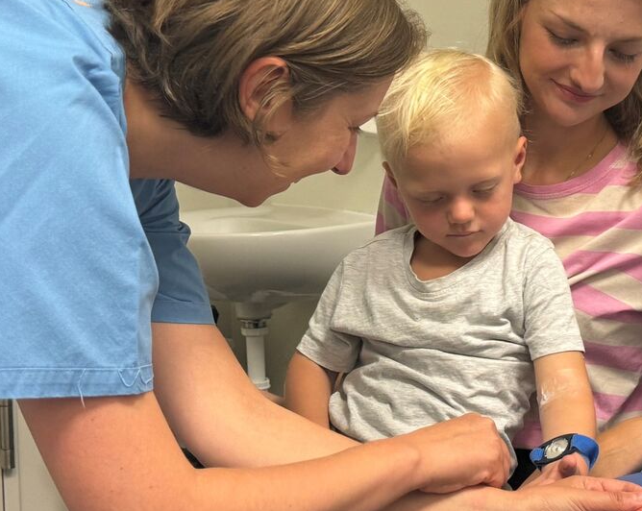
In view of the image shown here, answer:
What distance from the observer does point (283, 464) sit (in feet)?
3.62

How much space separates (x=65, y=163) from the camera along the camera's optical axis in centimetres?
83

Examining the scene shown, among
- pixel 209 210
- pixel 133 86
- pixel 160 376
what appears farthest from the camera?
pixel 209 210

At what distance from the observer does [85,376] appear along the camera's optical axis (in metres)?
0.85

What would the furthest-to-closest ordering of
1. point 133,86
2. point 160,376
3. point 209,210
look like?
point 209,210 > point 160,376 > point 133,86

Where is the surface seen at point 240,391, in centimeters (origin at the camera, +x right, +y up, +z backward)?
(-8, -14, -125)

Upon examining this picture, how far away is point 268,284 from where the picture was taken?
2.24m

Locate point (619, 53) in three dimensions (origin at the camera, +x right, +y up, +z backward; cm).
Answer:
(36, 25, -139)

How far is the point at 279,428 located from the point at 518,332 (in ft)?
1.00

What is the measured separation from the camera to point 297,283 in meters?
2.23

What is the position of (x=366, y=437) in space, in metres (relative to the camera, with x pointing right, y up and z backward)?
(0.05, -0.21, -1.36)

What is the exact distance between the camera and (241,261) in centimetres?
218

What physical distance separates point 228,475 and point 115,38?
369mm

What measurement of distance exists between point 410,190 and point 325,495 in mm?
474

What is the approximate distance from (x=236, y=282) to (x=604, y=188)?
957 millimetres

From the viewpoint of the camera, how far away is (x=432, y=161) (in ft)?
4.30

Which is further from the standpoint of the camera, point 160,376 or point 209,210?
point 209,210

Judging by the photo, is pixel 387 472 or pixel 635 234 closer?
pixel 387 472

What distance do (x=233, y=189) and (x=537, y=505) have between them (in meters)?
0.40

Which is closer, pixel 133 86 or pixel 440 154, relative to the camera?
pixel 133 86

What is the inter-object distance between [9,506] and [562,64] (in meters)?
1.86

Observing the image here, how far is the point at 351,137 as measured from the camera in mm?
1075

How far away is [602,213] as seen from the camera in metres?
1.43
